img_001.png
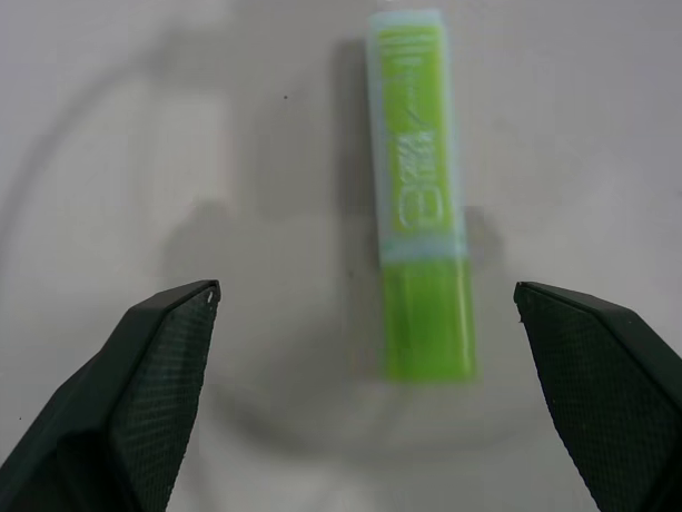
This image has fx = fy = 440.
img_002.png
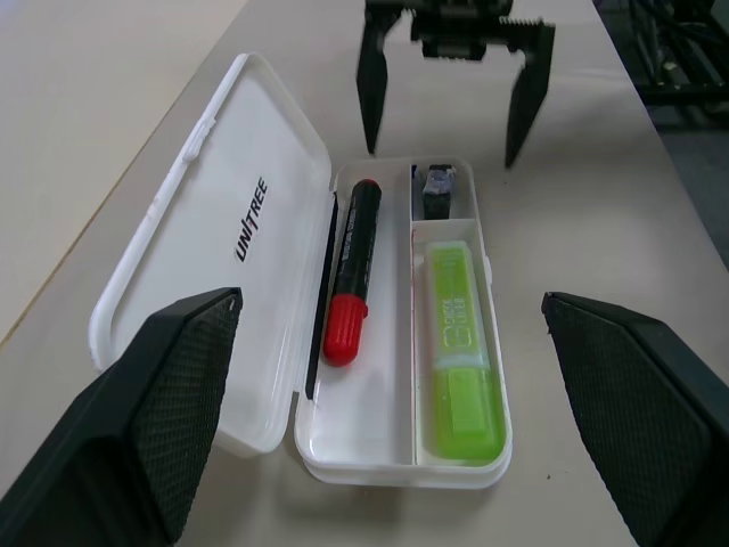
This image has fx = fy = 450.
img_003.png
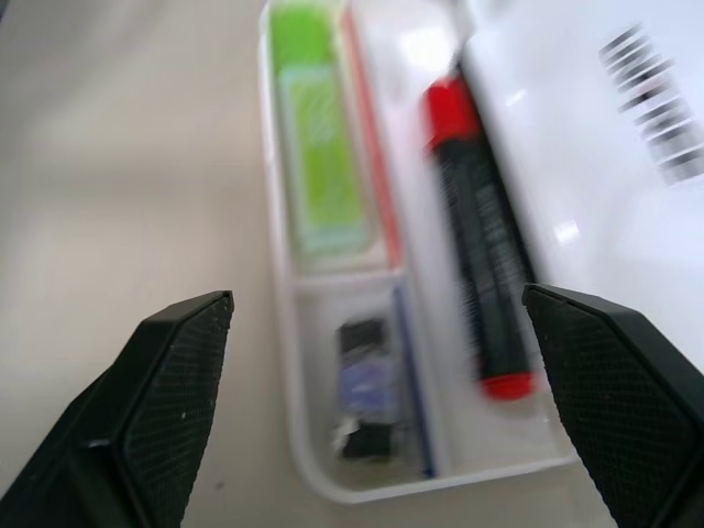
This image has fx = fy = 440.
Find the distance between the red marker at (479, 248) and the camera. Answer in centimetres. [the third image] 14.6 cm.
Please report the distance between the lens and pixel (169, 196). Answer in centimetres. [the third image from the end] 13.3 cm.
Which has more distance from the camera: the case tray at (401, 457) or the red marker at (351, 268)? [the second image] The red marker.
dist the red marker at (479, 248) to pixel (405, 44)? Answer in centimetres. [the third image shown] 11.5 cm.
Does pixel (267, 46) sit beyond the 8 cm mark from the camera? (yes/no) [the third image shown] Yes.
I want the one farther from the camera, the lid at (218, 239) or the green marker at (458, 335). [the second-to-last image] The green marker.
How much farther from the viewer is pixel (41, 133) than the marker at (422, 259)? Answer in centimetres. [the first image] 2.7 cm.
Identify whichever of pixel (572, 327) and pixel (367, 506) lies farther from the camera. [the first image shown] Pixel (367, 506).
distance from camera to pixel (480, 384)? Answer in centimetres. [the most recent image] 13.5 cm.
